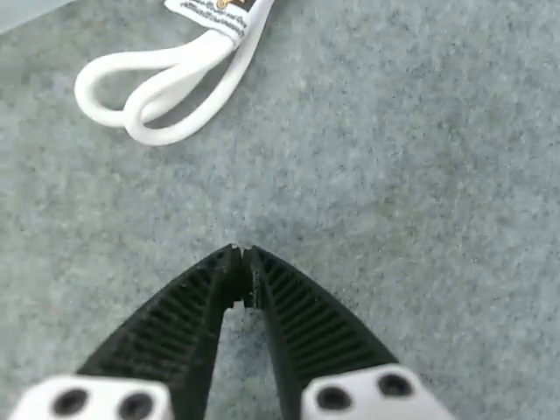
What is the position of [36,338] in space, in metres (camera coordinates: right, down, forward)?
(-0.076, 0.042, 0.127)

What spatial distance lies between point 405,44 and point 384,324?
0.108m

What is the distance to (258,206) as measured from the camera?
14.3 cm

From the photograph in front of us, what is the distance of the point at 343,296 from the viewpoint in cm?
14.7

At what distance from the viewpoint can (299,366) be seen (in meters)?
0.085

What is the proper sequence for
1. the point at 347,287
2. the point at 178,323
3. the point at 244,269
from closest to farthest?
1. the point at 178,323
2. the point at 244,269
3. the point at 347,287

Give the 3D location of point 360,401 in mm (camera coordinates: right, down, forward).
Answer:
(15, 35, 72)

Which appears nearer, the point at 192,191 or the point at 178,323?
the point at 178,323

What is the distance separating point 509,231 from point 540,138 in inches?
1.63

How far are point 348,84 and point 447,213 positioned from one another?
0.063 metres

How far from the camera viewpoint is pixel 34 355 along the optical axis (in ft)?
0.414

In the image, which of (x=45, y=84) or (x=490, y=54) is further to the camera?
(x=490, y=54)

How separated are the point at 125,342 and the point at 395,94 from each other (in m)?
0.127

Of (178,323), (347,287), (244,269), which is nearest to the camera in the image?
(178,323)

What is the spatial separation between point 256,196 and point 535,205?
11.4 centimetres

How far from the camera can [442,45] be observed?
16.0 cm

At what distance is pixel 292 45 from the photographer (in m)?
0.148

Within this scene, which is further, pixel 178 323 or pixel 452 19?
pixel 452 19

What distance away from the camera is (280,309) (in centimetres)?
10.3

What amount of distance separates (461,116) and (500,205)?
1.52 inches

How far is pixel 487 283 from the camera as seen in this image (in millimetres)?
157

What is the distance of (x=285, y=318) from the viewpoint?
0.327 feet

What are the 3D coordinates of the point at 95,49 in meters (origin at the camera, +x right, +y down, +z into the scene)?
(-0.061, -0.053, 0.135)
